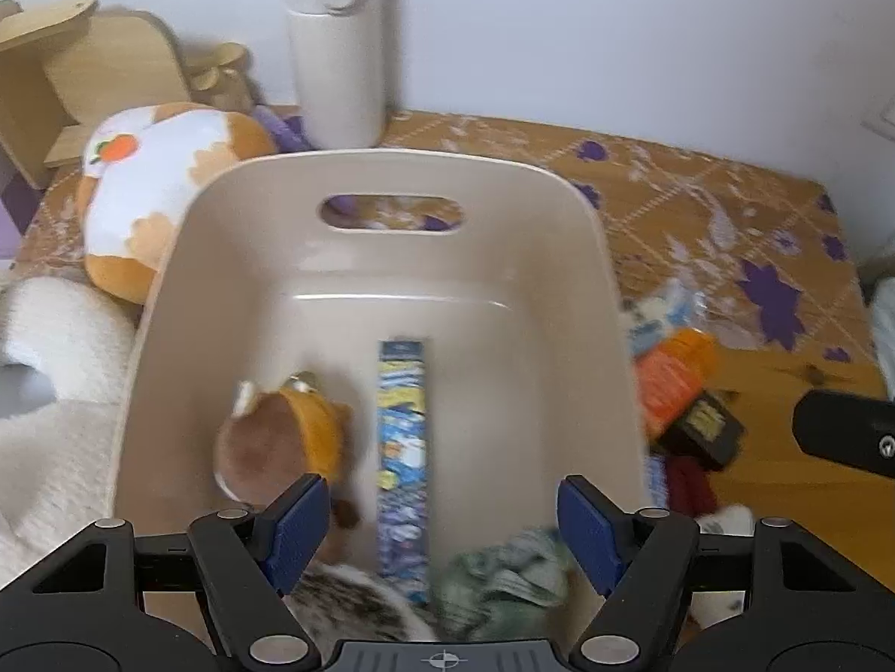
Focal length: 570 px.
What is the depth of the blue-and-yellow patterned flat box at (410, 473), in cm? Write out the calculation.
True size ≈ 2.7 cm
Opposite edges: (378, 473), (429, 473)
Size in the image = 429 - 378 = 51 px
Distance from the camera = focal length · true size / size in the image = 570 · 2.7 / 51 = 30.2 cm
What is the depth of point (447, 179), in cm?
28.1
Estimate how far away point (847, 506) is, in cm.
32.5
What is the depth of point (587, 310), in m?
0.266
